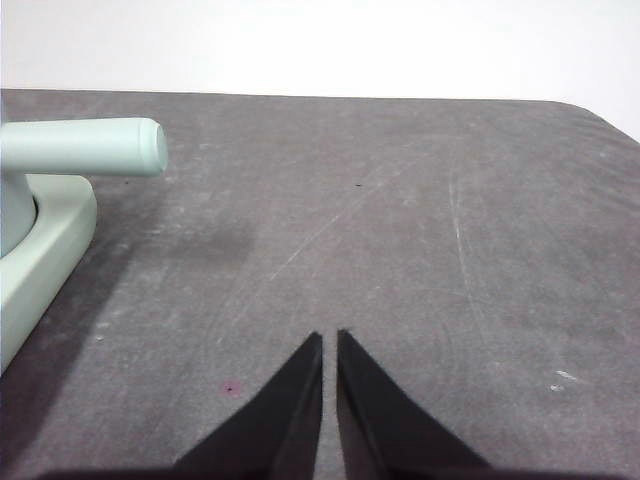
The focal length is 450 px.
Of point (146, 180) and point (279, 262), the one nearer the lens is point (279, 262).
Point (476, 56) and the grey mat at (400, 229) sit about 0.408 metres from each other.
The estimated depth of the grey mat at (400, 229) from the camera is 0.385 metres.
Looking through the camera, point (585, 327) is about 0.298 metres away.
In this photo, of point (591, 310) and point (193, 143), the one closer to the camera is point (591, 310).
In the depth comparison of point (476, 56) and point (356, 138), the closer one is point (356, 138).
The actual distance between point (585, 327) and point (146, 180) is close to 0.389 metres.
